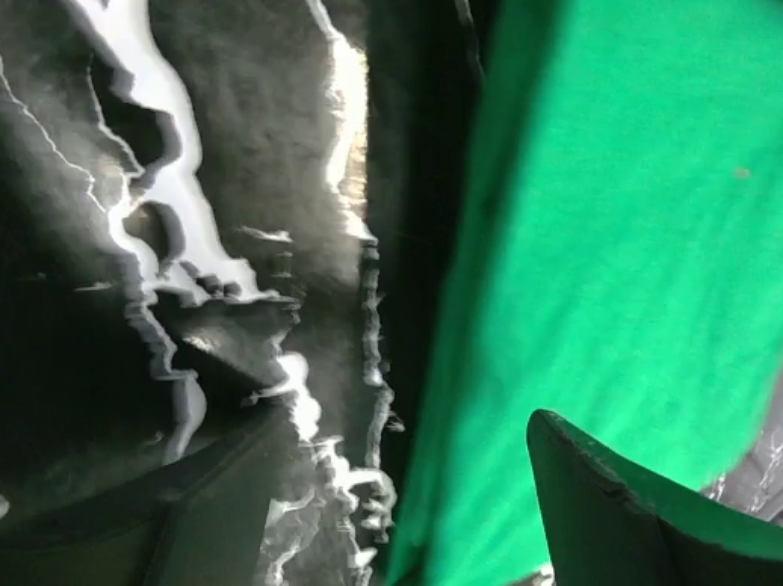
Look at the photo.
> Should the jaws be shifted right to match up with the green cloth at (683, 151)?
Yes
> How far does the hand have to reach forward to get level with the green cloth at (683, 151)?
65 mm
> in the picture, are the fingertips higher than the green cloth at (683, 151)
No
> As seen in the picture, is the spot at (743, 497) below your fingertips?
Yes
